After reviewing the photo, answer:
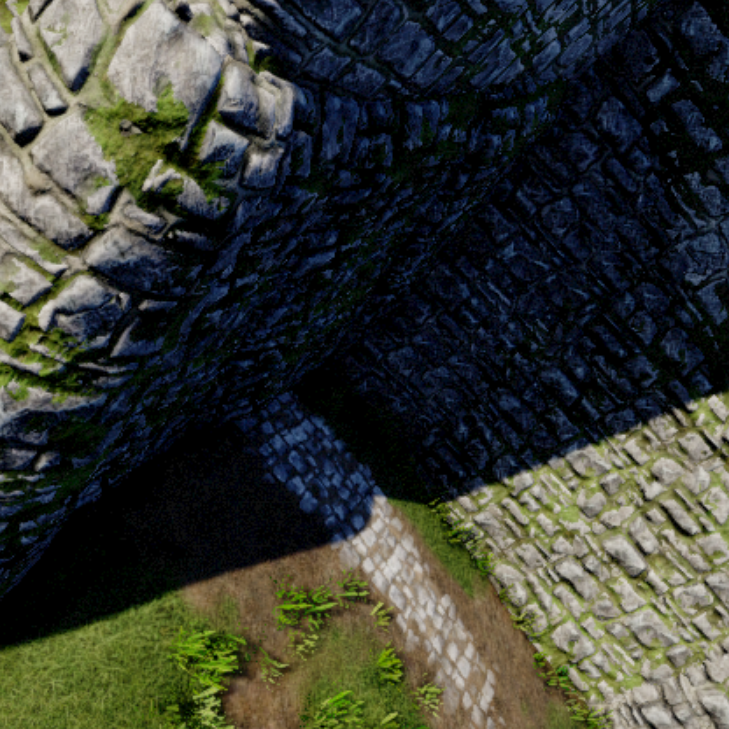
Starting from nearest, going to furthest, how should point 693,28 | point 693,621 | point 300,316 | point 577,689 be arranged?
1. point 300,316
2. point 693,28
3. point 693,621
4. point 577,689

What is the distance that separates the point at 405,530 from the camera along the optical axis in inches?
404

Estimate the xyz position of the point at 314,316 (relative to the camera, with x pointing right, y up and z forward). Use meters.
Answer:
(-0.65, 0.62, 7.50)

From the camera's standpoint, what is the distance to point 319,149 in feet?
14.4

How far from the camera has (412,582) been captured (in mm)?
9566

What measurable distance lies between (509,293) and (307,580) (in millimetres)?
6194

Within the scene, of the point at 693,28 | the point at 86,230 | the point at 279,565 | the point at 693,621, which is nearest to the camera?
the point at 86,230

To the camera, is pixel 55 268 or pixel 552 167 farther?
pixel 552 167

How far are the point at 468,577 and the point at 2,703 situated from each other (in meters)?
8.02

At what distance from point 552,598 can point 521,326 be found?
5716mm

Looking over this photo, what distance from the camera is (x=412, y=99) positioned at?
562cm

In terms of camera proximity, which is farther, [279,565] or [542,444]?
[542,444]

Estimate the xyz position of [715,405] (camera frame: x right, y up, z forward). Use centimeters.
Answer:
(644, -77, 1010)

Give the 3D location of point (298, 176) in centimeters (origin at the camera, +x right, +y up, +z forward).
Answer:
(-49, 140, 429)

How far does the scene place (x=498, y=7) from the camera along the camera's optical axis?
505cm

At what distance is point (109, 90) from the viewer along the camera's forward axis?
2.86 meters

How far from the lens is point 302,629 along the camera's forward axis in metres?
7.36

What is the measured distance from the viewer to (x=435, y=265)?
10255 millimetres

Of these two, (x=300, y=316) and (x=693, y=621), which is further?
(x=693, y=621)

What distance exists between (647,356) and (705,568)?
14.2 feet

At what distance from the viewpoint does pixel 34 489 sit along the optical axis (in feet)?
13.1

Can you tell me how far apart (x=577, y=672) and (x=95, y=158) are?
12.9 meters

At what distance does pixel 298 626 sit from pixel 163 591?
6.32ft
